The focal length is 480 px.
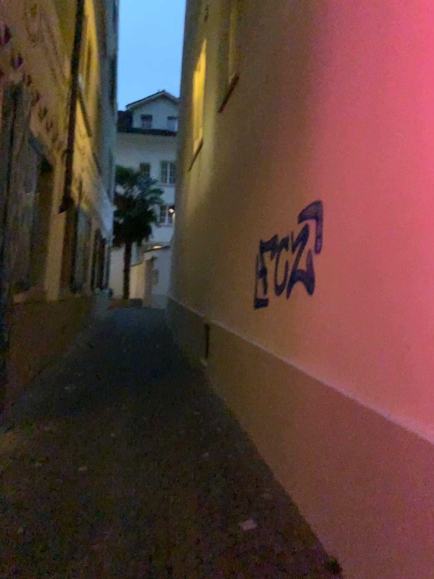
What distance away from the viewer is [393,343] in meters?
1.88

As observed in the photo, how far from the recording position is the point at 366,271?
2.16 m

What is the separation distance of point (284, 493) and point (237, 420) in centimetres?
138

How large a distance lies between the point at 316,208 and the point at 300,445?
138cm

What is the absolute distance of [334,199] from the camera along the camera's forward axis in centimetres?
256

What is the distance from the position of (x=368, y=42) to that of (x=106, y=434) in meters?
3.35

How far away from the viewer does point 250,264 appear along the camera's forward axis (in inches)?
165

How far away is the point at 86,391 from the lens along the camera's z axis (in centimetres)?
500

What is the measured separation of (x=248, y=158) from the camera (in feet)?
14.7

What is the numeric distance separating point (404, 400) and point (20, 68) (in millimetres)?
3765

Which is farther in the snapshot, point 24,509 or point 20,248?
point 20,248

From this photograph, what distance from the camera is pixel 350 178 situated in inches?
93.0

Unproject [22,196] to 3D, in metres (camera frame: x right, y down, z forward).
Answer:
(-1.59, -0.71, 3.94)

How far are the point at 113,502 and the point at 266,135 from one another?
9.52 feet

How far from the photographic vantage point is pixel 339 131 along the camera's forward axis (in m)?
2.53

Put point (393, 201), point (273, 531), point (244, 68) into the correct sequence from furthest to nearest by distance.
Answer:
point (244, 68) > point (273, 531) > point (393, 201)

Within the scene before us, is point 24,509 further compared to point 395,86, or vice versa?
point 24,509

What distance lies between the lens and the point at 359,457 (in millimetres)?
2055

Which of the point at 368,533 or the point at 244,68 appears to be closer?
the point at 368,533

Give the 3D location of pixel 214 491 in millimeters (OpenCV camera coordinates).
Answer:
(-9, 1290, 2975)

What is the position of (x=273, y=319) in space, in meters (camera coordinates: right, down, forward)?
(0.42, 0.26, 3.50)

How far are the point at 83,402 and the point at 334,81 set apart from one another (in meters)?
3.66

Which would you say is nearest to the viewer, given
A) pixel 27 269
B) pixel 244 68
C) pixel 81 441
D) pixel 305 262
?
pixel 305 262
